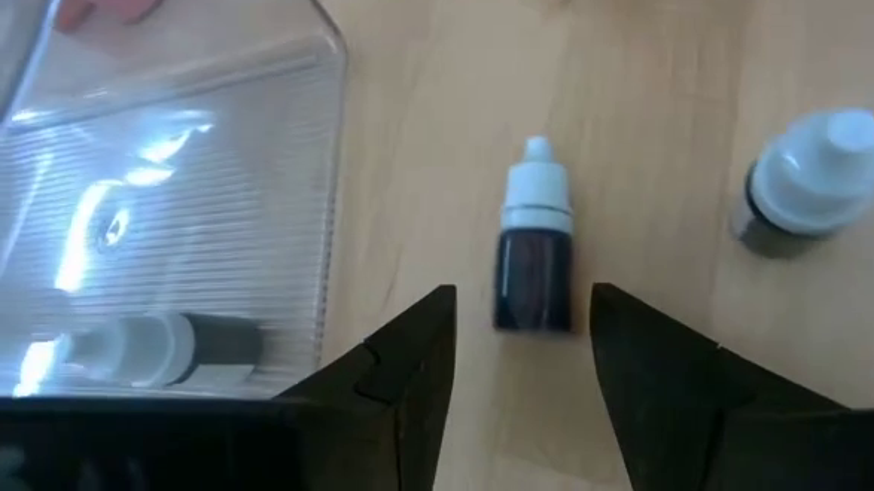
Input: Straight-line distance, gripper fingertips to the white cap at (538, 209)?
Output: 0.9 inches
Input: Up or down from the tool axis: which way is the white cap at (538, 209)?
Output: up
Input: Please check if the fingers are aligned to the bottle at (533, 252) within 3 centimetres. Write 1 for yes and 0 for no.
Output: 1
